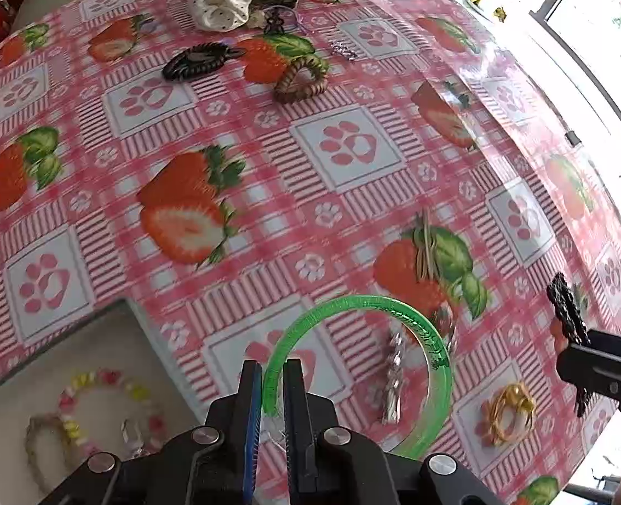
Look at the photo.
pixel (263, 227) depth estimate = 22.2 cm.
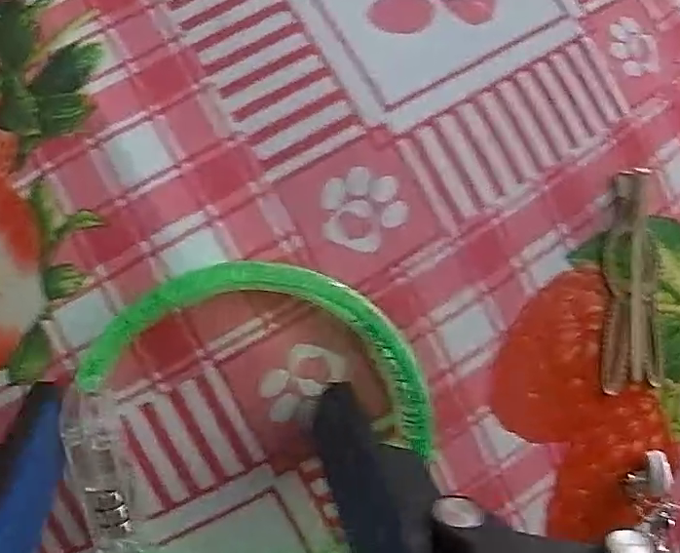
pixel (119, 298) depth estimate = 12.0 cm.
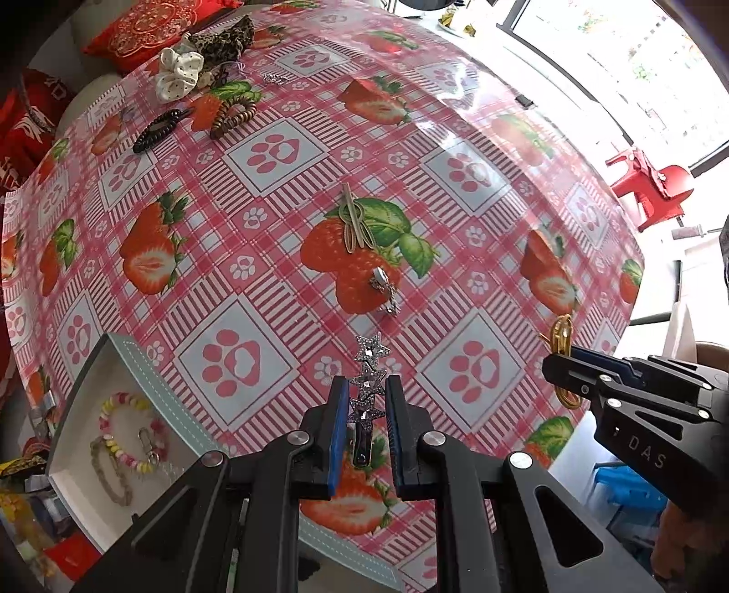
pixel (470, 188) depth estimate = 22.2 cm.
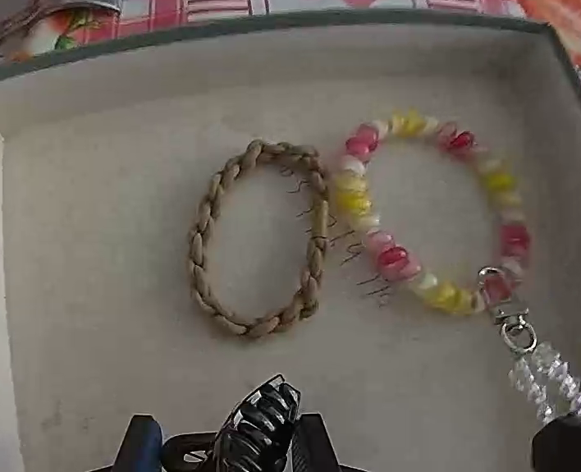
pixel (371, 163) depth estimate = 16.5 cm.
